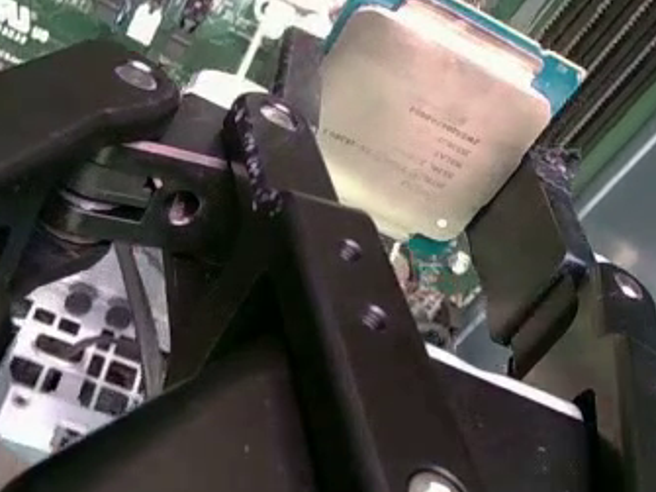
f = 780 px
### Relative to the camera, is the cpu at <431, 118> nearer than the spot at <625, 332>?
Nope

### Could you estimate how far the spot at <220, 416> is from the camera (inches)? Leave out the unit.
2.7

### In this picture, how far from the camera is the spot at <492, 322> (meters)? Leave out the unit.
0.138

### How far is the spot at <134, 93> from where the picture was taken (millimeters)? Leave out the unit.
99

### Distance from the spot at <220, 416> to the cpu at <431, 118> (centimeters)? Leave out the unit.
8.6

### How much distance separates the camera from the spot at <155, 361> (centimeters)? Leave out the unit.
24.0

